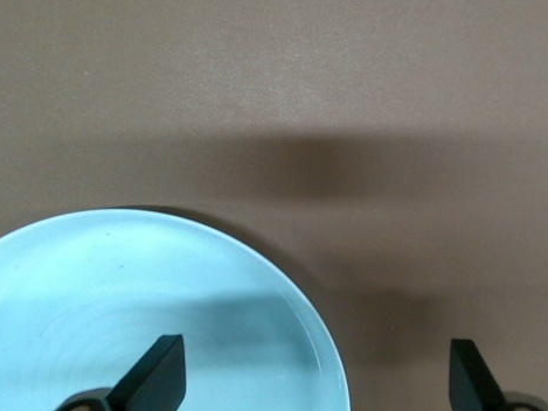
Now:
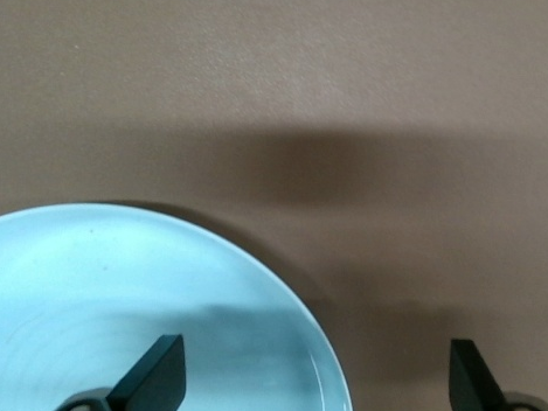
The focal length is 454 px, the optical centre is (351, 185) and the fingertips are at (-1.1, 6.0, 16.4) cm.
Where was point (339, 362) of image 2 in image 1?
[334, 342]
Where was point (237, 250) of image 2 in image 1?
[238, 244]
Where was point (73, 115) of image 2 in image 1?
[86, 133]
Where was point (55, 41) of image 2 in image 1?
[67, 69]
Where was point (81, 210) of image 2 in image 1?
[97, 216]
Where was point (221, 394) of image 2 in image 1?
[230, 370]
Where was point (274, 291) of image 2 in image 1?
[272, 279]
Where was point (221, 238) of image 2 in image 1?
[223, 234]
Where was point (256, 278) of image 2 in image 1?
[256, 268]
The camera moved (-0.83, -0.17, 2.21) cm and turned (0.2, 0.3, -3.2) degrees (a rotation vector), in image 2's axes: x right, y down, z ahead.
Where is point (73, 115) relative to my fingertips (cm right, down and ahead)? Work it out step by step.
Match in image 1: (86, 133)
Lens distortion: small
Corrected for the turn = (86, 133) rotated by (-0.2, -0.3, 3.2) degrees = (86, 120)
Parallax in x = 86 − 73 = 13 px
Pixels from centre = 86 − 351 = -265 px
Depth = (focal length × move right − pixels from centre × move ahead) / parallax = (454 × (-0.83) − (-265) × 2.21) / 13 = (-376.82 − (-585.65)) / 13 = 208.83 / 13 = 16.1 cm
Right of the camera = (x − centre x) × depth / focal length = (73 − 351) × 16.1 / 454 = -9.9 cm
Down from the camera = (y − centre y) × depth / focal length = (115 − 185) × 16.1 / 454 = -2.5 cm
From the fingertips = (right, down, depth) − fingertips = (-9.9, -2.5, 16.1) − (-1.1, 6.0, 16.4) = (-8.8, -8.5, -0.3) cm
Would the fingertips close on that exact spot? no
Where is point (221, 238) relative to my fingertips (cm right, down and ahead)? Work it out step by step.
Match in image 1: (223, 234)
Lens distortion: small
Corrected for the turn = (223, 234) rotated by (-0.2, -0.3, 3.2) degrees = (218, 228)
Parallax in y = 228 − 238 = -10 px
Pixels from centre = 228 − 185 = 43 px
Depth = (focal length × move down − pixels from centre × move ahead) / parallax = (454 × (-0.17) − 43 × 2.21) / (-10) = (-77.18 − 95.03) / (-10) = -172.21 / (-10) = 17.2 cm
Right of the camera = (x − centre x) × depth / focal length = (221 − 351) × 17.2 / 454 = -4.9 cm
Down from the camera = (y − centre y) × depth / focal length = (238 − 185) × 17.2 / 454 = 2.0 cm
From the fingertips = (right, down, depth) − fingertips = (-4.9, 2.0, 17.2) − (-1.1, 6.0, 16.4) = (-3.8, -4.0, 0.8) cm
Would the fingertips close on that exact spot? no
